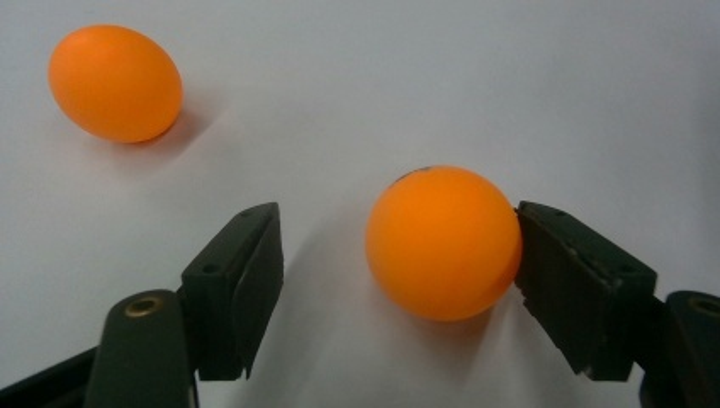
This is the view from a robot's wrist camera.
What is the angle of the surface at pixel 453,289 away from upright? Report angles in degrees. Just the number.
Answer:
27
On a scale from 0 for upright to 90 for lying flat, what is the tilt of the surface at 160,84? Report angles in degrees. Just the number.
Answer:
19
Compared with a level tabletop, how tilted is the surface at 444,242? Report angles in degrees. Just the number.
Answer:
35
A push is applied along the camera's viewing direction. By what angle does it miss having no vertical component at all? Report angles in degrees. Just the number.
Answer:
56
